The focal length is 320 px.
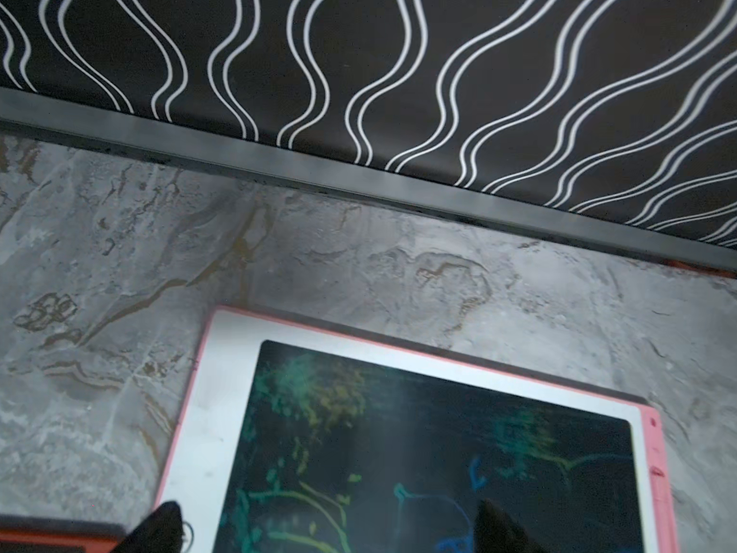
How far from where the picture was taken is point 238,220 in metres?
0.18

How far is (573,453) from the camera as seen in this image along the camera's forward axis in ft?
0.69

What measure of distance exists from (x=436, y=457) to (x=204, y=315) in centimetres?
14.8

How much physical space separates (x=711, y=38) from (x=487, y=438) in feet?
0.71

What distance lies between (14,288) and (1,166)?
7.0 cm

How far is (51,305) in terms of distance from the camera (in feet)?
0.49

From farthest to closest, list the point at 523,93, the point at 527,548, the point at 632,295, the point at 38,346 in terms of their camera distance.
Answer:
1. the point at 632,295
2. the point at 523,93
3. the point at 38,346
4. the point at 527,548

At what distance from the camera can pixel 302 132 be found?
0.21 metres

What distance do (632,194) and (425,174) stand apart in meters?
0.15

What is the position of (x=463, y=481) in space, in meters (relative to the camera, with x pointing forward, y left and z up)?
(0.187, -0.051, -0.106)

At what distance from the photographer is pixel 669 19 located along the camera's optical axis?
16.3 cm

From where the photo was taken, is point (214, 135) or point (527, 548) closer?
point (527, 548)

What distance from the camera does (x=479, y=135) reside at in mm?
215

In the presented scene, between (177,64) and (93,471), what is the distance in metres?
0.21

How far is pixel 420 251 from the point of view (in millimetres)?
210

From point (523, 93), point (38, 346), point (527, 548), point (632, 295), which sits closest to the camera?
point (527, 548)

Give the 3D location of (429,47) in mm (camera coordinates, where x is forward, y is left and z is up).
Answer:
(173, -32, 115)

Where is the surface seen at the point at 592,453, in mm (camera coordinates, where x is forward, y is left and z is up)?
(214, -135, -101)

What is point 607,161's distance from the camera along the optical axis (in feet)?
0.77

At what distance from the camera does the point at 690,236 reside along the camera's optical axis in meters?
0.29

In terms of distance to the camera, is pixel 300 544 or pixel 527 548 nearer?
pixel 527 548

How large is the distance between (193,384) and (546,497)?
0.21m
